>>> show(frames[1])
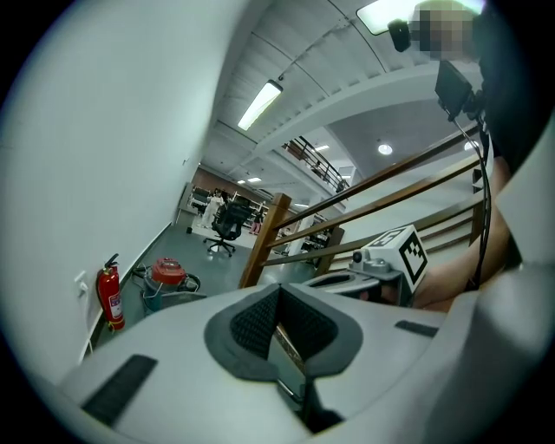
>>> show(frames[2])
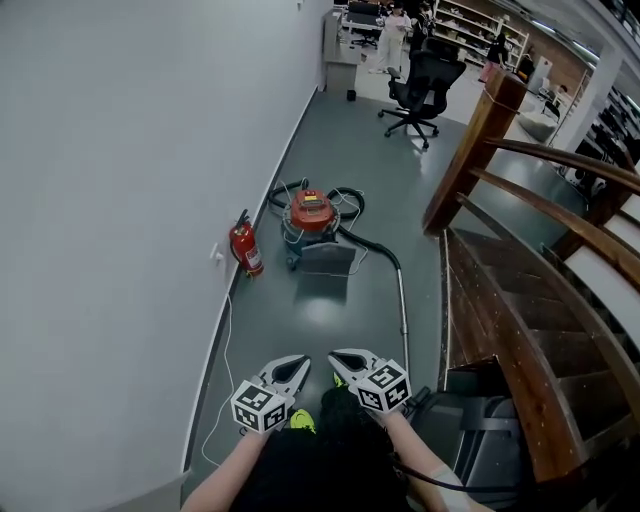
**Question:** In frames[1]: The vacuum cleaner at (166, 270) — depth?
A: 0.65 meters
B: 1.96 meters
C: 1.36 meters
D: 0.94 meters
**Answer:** A: 0.65 meters

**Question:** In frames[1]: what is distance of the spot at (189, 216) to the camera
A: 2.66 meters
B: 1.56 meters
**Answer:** A: 2.66 meters

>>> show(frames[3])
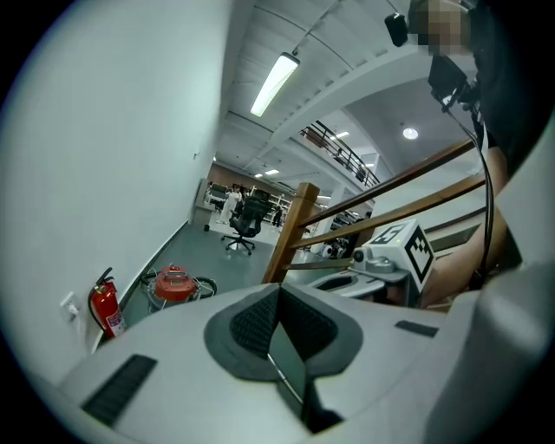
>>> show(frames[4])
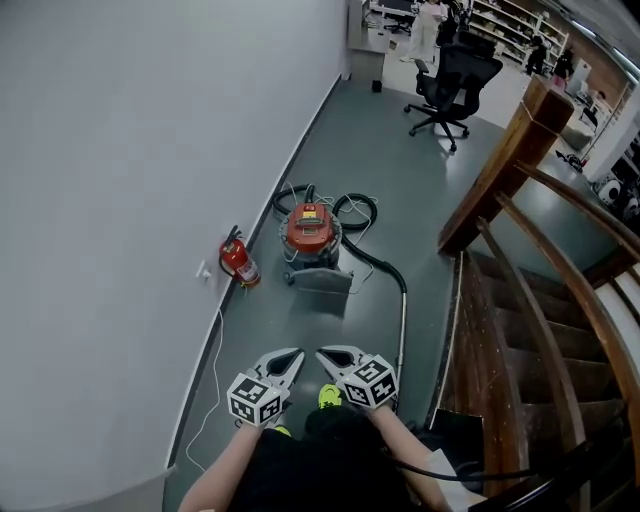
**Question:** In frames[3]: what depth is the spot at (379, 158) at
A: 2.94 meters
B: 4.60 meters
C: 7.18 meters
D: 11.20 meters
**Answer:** B: 4.60 meters

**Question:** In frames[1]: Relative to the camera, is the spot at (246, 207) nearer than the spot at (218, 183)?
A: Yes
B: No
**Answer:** A: Yes

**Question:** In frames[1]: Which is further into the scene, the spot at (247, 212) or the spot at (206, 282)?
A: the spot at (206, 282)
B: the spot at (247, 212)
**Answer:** B: the spot at (247, 212)

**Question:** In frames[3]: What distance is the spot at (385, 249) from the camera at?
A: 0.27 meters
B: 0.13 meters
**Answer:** B: 0.13 meters

